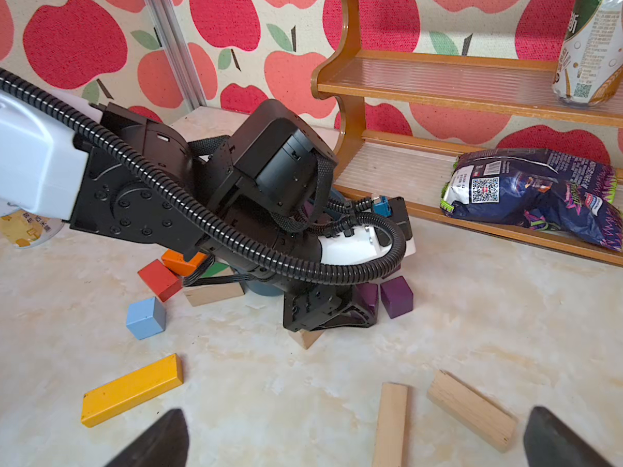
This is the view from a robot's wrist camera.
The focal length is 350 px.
- Compute the depth of the spot at pixel x=473, y=280 in camera coordinates. I need it in millimeters. Just the number.
= 408
- Give the 3D distance separating the spot at pixel x=248, y=249 and the spot at pixel x=473, y=280. I need it in millimeters. Just the number.
= 314
- Who is nearer to the camera, the spot at pixel x=513, y=445 or the spot at pixel x=248, y=249?
= spot at pixel x=248, y=249
